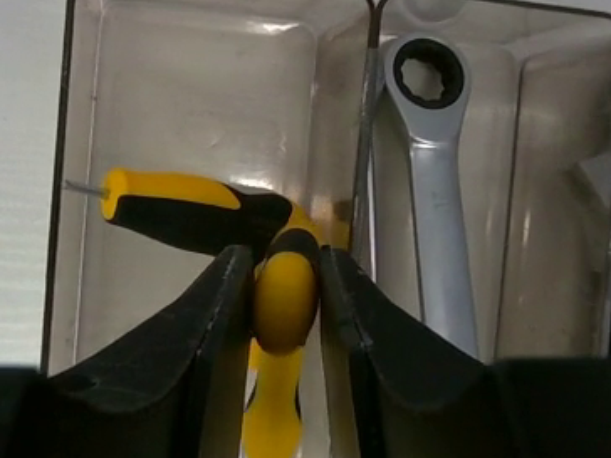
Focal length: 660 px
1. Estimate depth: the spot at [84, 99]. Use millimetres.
211
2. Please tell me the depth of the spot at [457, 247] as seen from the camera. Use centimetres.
22.1
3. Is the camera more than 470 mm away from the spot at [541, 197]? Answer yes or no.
no
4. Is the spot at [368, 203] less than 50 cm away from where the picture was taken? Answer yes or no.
yes
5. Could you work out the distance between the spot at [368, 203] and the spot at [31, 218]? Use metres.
0.115
